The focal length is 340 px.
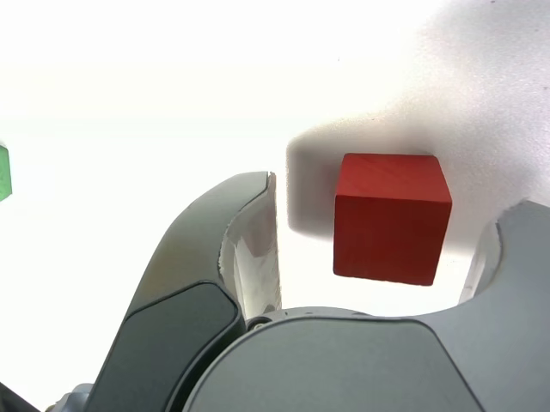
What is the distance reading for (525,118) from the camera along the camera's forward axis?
0.13m

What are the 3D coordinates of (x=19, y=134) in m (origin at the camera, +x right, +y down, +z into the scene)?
(-0.155, -0.044, 0.203)

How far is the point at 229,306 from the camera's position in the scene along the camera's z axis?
6.9cm

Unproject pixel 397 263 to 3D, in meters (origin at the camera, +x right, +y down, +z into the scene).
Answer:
(0.049, 0.023, 0.131)

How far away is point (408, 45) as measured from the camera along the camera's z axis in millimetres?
127

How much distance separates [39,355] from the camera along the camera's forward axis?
1.227ft

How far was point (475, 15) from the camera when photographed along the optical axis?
0.12 meters

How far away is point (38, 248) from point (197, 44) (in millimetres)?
218

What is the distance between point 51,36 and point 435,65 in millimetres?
176

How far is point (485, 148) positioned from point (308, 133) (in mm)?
74

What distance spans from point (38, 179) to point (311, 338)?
0.23 meters

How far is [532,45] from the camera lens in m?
0.12

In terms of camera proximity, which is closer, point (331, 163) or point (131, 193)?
point (331, 163)

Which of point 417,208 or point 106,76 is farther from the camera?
point 106,76

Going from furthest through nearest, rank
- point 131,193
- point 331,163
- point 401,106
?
1. point 131,193
2. point 331,163
3. point 401,106

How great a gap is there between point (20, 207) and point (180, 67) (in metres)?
0.18

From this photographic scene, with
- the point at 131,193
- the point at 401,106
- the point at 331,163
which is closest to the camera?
the point at 401,106

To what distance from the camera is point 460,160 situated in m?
0.14

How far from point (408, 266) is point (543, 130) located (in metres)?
0.07

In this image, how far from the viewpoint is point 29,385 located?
43.1cm

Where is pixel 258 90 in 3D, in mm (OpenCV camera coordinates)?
(-6, -52, 151)

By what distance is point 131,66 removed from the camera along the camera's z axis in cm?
16.0

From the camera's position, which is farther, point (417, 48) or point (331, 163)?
point (331, 163)
